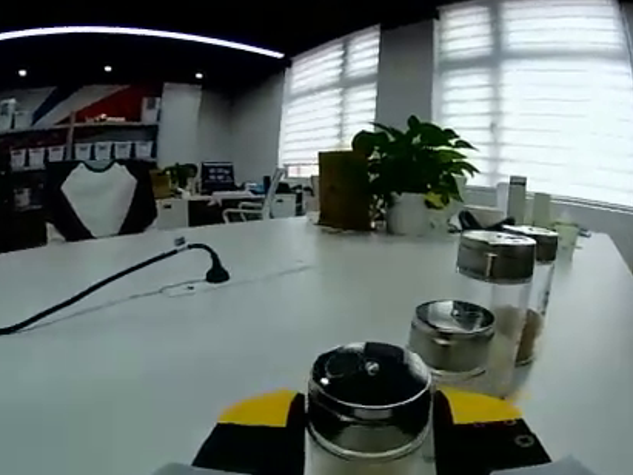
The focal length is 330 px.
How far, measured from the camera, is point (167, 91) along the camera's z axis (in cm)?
438.2

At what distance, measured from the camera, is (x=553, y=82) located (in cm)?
169.4

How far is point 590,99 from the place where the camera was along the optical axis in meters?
1.501

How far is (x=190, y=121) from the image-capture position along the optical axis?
470.0cm

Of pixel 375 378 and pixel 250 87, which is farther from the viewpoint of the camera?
pixel 250 87

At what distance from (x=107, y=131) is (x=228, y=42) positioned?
2.213m

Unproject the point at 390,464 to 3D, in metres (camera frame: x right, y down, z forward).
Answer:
(0.022, 0.078, 0.089)

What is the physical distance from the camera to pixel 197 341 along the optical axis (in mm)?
291

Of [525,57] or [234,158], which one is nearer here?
[525,57]

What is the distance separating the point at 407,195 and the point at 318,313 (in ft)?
2.063

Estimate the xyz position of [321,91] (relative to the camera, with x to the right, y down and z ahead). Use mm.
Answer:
(5, -1760, 3665)

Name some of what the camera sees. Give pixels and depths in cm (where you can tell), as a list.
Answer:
- black cable (71, 299)
- white table (102, 394)
- glass seasoning bottle (367, 424)
- potted plant (408, 175): 89.7 cm

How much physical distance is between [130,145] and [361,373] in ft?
16.414

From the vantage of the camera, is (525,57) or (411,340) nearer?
(411,340)

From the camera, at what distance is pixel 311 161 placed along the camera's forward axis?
3.842 metres

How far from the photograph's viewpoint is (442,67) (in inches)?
94.39

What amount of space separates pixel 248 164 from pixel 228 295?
478.9 centimetres

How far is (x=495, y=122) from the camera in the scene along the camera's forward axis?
2.114m
